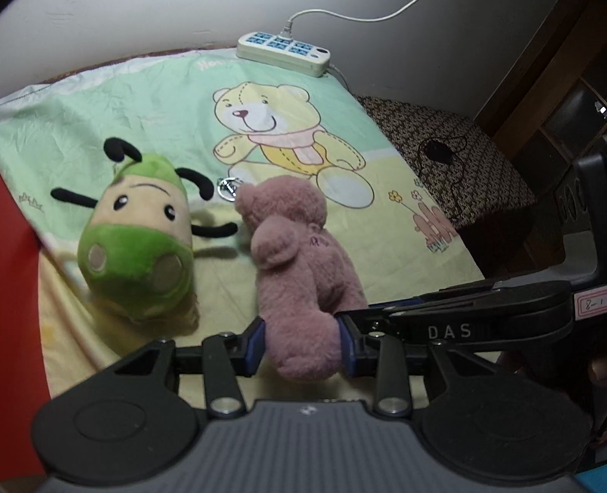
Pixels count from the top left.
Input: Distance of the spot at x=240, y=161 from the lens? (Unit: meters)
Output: 0.287
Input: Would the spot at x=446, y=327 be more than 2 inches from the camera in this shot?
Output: Yep.
